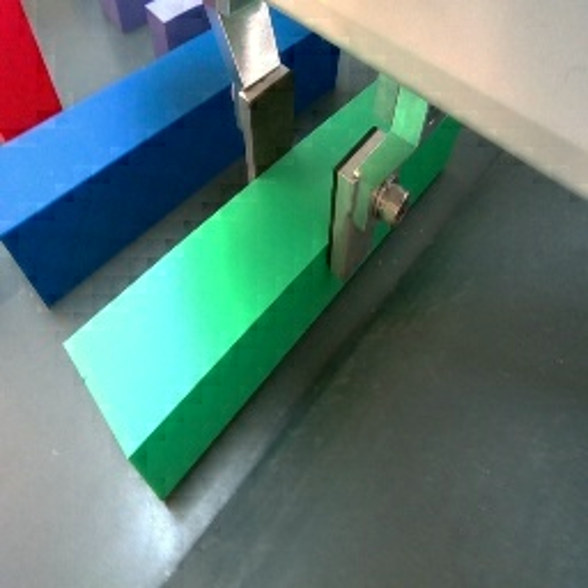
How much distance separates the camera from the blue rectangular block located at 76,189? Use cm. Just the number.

14.3

